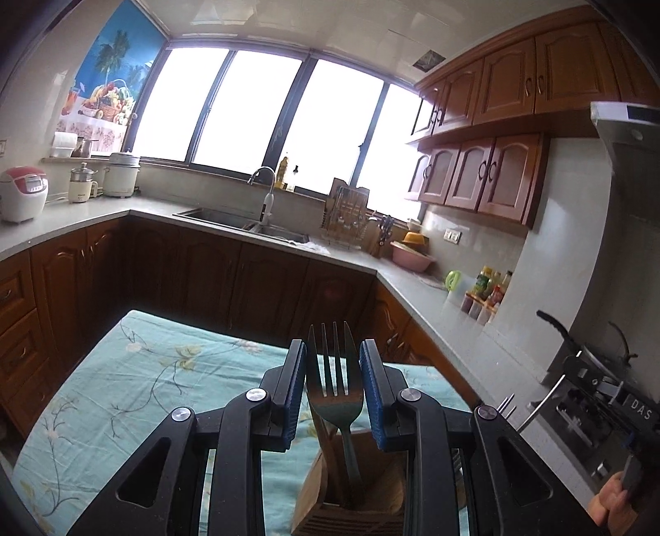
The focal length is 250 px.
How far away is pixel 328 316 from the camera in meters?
1.20

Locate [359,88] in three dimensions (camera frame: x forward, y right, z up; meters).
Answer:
(1.514, 0.197, 1.353)

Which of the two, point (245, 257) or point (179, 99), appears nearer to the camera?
point (245, 257)

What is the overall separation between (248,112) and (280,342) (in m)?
1.55

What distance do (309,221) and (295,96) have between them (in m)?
0.92

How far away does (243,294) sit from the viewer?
113.7 cm

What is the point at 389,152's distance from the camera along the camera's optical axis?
1.68m

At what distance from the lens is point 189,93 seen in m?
1.45

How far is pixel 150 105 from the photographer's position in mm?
1367

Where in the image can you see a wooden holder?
[351, 495]

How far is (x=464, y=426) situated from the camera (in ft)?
0.21

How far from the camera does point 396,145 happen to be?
1.67m

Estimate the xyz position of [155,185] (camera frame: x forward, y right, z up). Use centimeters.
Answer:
(150.6, -125.1, 67.7)

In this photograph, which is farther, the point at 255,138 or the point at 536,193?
the point at 255,138

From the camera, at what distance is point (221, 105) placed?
150.9 cm

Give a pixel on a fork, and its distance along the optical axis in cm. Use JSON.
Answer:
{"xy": [338, 408], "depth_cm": 10.7}

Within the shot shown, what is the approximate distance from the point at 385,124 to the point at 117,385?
1.97 metres

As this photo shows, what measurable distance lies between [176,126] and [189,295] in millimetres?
1390

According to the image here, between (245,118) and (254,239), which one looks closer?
(254,239)
